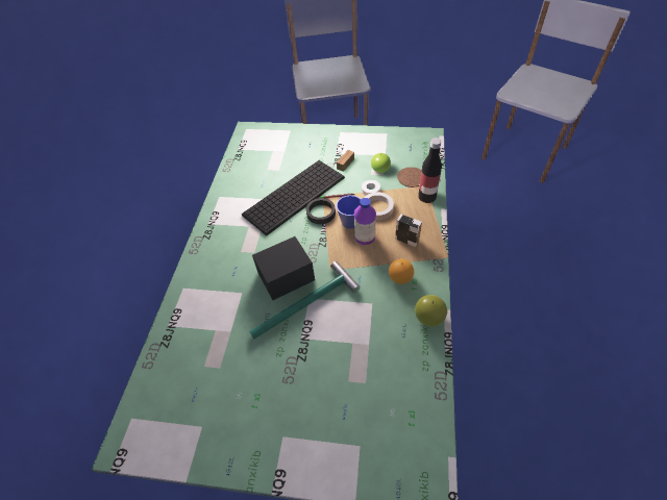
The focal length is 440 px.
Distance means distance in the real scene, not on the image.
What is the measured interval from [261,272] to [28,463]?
1.499 meters

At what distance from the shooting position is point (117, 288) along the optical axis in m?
2.371

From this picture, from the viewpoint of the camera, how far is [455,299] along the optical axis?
2211mm

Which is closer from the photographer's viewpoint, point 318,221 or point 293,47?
point 318,221

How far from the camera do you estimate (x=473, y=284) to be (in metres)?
2.258

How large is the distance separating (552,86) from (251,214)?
2007 millimetres

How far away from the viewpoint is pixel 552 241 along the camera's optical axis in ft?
7.876

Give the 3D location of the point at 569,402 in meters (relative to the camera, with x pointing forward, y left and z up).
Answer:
(1.873, -1.004, -0.649)

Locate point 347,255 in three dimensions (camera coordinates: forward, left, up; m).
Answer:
(1.340, -0.043, -0.017)

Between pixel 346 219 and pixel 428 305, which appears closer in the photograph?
pixel 428 305

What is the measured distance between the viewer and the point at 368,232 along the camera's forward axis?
1.317 metres

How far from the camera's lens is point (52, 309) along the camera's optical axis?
2.308 meters

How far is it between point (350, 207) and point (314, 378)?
564 millimetres

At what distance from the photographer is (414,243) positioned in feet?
4.379

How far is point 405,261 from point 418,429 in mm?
440

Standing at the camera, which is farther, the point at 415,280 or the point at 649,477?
the point at 649,477

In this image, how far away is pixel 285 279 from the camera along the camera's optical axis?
121.5 centimetres
